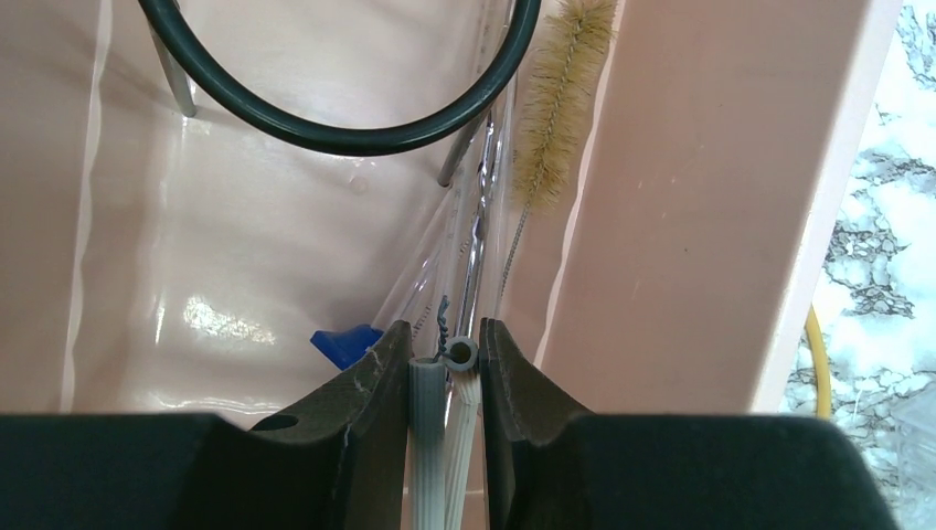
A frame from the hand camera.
Q: What's the horizontal offset of the brush at (566, 63) from the tool tip in this view? I need it in centimetres.
A: 4.8 right
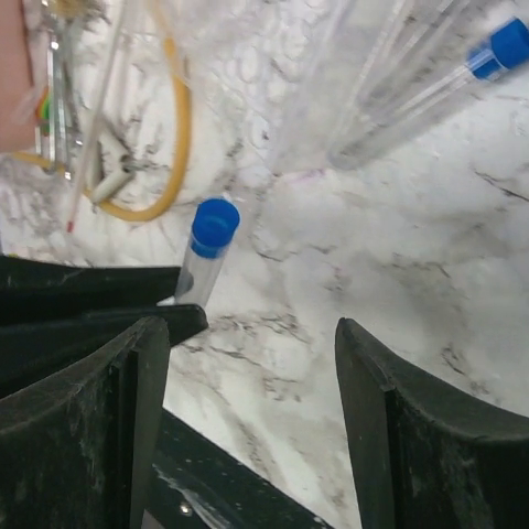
Q: What's the horizontal offset of the blue cap at (217, 219) from the tool tip in this view? I need it in centimetres.
A: 0.9 left
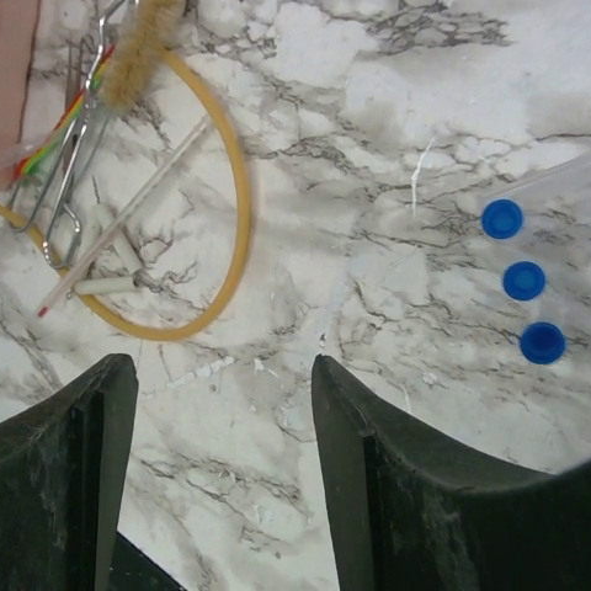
Q: What's the horizontal offset of the tan bristle brush at (148, 33) from the tool tip in this view? I need it in centimetres.
A: 5.1 left
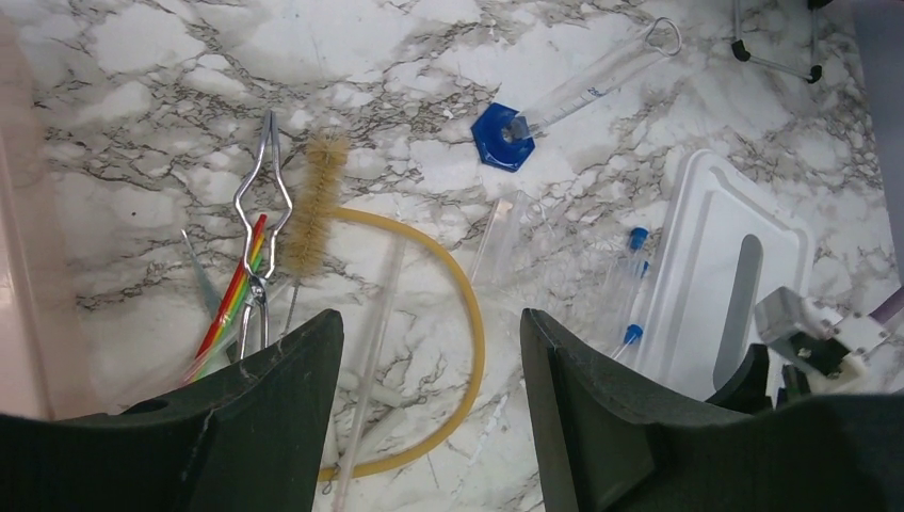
Q: What's the horizontal offset of the bristle brush at (327, 146) from the tool tip in this view? I need it in centimetres.
A: 7.3 left
